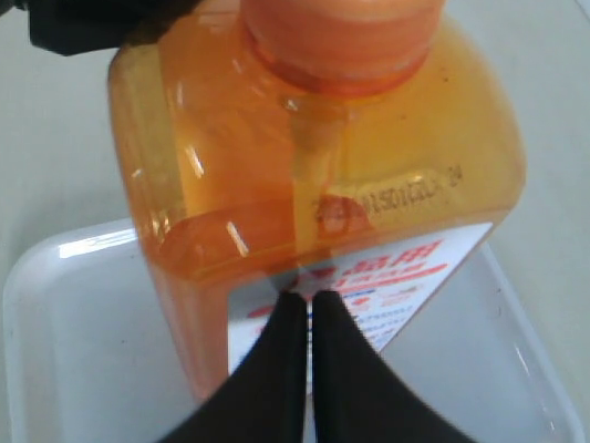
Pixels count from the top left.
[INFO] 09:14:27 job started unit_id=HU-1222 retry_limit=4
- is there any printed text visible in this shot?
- Yes, there is.
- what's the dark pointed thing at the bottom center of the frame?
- It looks like part of the gripper, a black finger or jaw tip.
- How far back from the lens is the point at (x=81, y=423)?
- Estimated at 10.6 in.
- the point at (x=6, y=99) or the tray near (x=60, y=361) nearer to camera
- The tray near (x=60, y=361), I think.
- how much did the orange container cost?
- I can't tell its price from a photo.
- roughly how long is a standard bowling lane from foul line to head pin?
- It's about 18.3 meters, or 60 feet.
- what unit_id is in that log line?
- HU-1222
